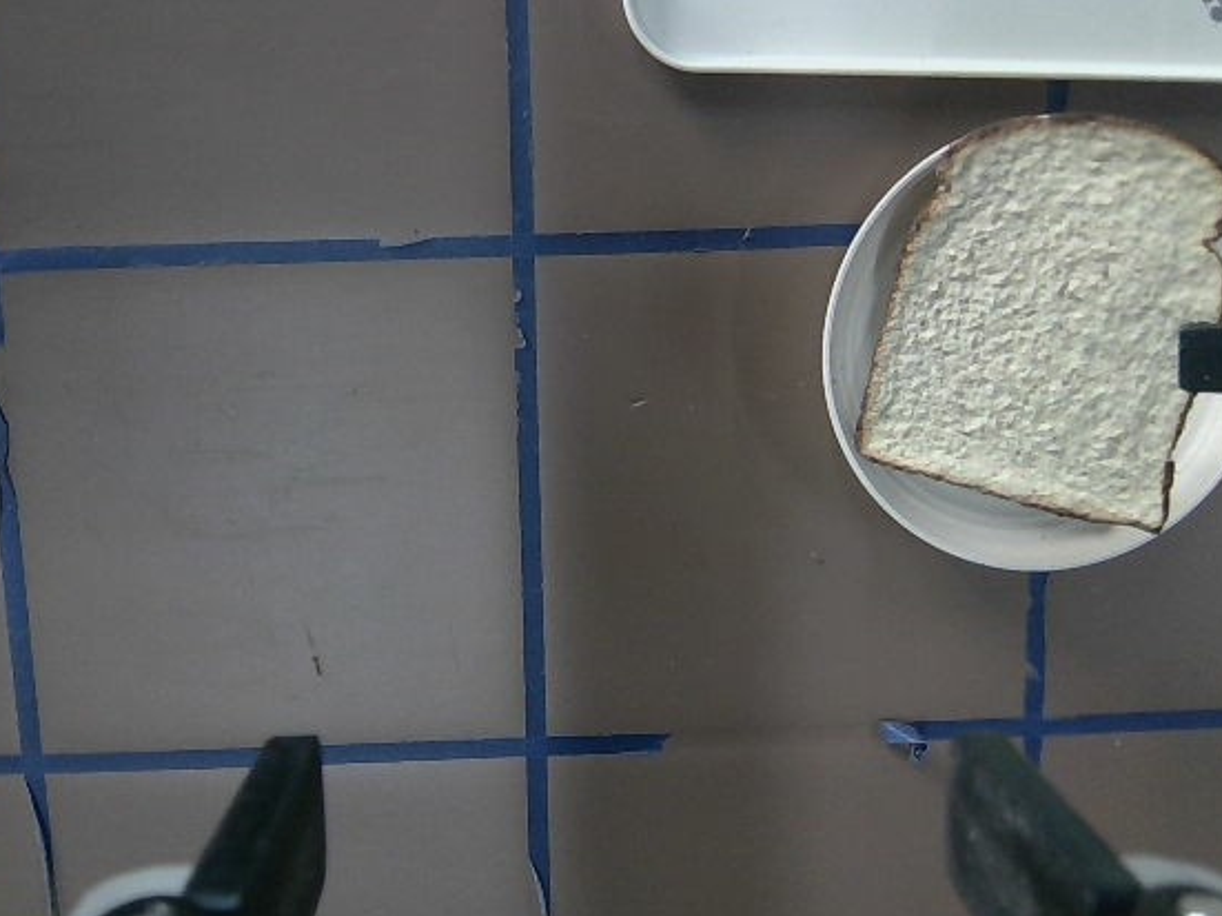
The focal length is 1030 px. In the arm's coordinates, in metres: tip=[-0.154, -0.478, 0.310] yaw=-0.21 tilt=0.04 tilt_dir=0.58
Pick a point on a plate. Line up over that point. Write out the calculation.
Plate: at (988, 531)
Spot straight below the gripper: (561, 457)
Offset right in the picture ≈ 0.194 m
Offset up in the picture ≈ -0.037 m
Picture right, in the arm's axes = (cos(yaw), sin(yaw)) = (cos(-0.21), sin(-0.21)) = (0.978, -0.208)
Picture up, in the arm's axes = (-sin(yaw), cos(yaw)) = (0.208, 0.978)
Move = offset right * picture right + offset up * picture up = 0.194 * (0.978, -0.208) + (-0.037) * (0.208, 0.978) = (0.182, -0.077) m
Target = tip + move = (-0.154, -0.478) + (0.182, -0.077) = (0.028, -0.555) m
Distance to move = sqrt(0.182^2 + (-0.077)^2) = 0.198 m
Lined up before moving (within 0.02 m)? 0.198 >= 0.02, so no
